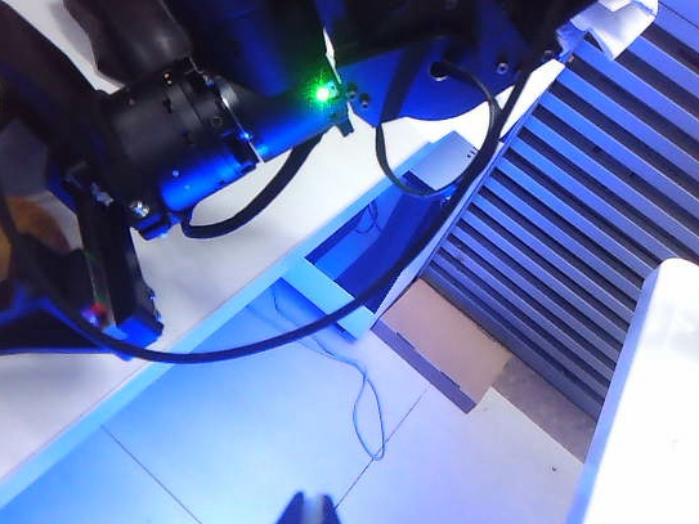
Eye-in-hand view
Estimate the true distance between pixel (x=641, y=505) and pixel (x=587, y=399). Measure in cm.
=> 101.4 cm.
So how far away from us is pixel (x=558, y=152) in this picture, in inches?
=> 38.6 in.
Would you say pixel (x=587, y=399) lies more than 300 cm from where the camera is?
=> Nope.
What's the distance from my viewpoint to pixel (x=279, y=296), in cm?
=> 119.2 cm.
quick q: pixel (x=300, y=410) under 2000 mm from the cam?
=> Yep.
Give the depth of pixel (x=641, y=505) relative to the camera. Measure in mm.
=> 321 mm.
